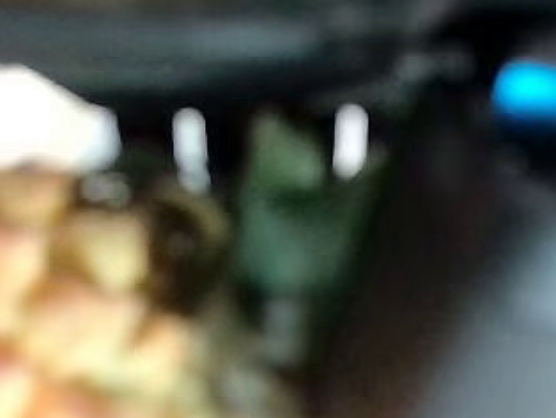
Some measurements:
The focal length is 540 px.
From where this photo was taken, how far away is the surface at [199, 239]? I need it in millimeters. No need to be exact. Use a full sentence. The surface at [199, 239] has a depth from the camera of 84 mm.
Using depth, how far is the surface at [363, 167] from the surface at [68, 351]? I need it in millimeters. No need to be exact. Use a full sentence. In the real scene, the surface at [363, 167] and the surface at [68, 351] are separated by 47 mm, point to point.
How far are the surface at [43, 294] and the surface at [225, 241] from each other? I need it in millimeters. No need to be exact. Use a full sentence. The Euclidean distance from the surface at [43, 294] to the surface at [225, 241] measures 28 mm.
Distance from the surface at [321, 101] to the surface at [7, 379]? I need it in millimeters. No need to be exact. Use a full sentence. The Euclidean distance from the surface at [7, 379] to the surface at [321, 101] measures 56 mm.
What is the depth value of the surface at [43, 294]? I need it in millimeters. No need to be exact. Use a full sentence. Relative to the camera, the surface at [43, 294] sits at a depth of 73 mm.
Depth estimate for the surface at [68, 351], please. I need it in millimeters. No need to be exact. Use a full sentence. In camera coordinates, the surface at [68, 351] has a depth of 72 mm.
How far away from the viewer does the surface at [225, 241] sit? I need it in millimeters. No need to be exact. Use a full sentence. In camera coordinates, the surface at [225, 241] has a depth of 85 mm.
